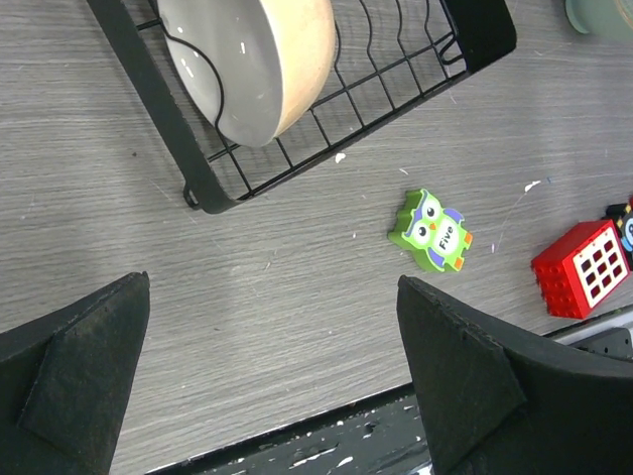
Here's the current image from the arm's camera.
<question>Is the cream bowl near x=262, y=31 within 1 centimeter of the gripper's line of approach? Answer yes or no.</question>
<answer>No</answer>
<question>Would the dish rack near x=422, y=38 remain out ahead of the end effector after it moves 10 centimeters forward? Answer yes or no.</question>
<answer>Yes</answer>
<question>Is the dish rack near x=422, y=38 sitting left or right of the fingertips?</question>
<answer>right</answer>
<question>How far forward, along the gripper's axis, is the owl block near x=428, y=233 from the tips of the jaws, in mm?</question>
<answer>149</answer>
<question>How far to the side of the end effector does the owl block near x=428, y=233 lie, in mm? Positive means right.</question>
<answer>+125</answer>
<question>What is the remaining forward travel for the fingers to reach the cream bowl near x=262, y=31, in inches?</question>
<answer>4</answer>
